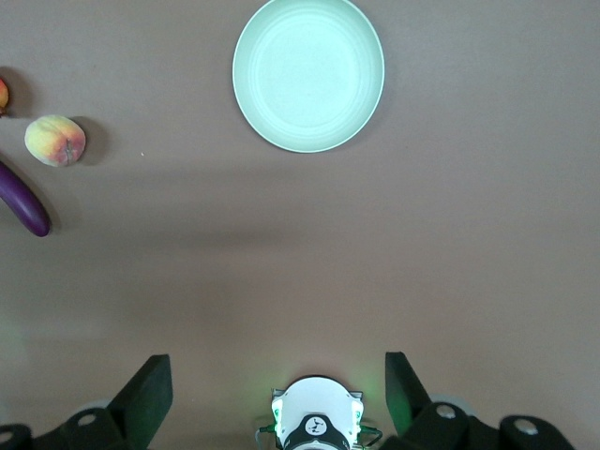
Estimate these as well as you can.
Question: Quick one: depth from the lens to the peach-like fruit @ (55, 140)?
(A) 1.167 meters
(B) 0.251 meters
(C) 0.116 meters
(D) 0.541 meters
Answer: (D) 0.541 meters

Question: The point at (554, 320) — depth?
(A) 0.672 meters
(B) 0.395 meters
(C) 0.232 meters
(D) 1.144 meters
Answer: (A) 0.672 meters

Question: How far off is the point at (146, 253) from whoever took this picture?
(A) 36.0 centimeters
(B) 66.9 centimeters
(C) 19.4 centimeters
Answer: (B) 66.9 centimeters

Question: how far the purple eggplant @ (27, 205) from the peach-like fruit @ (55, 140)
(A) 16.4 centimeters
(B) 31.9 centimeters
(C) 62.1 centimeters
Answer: (A) 16.4 centimeters

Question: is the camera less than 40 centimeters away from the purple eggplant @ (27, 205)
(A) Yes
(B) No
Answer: (B) No

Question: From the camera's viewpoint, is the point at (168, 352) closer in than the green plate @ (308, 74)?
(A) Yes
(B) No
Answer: (B) No

